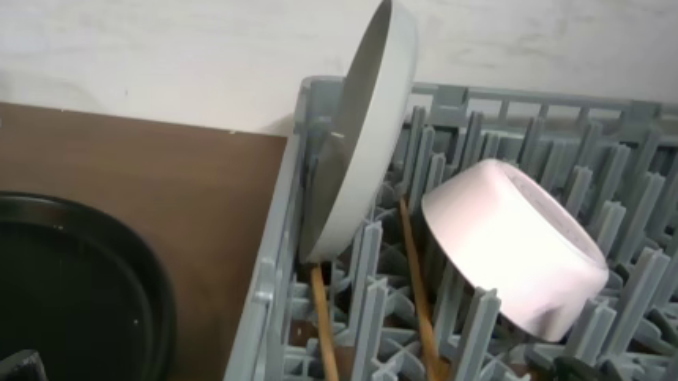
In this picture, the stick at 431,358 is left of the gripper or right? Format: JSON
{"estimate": "right"}
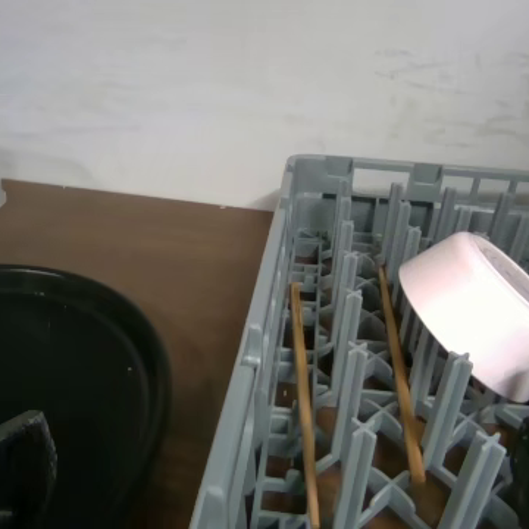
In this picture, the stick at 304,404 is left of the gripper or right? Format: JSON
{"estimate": "right"}
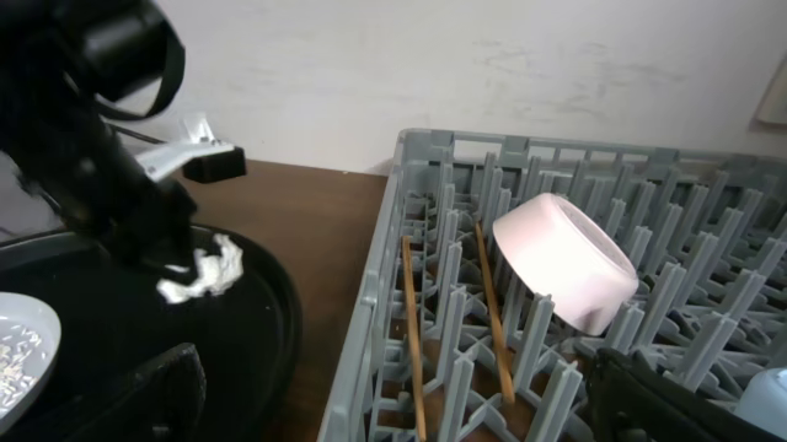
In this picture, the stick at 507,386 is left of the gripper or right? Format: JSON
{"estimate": "right"}
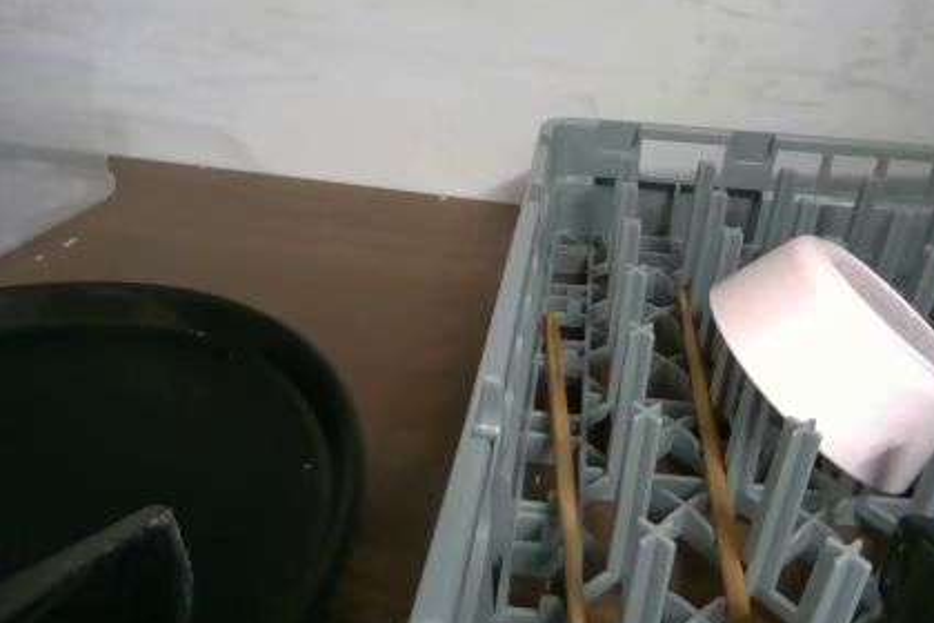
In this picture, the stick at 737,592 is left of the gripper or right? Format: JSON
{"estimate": "right"}
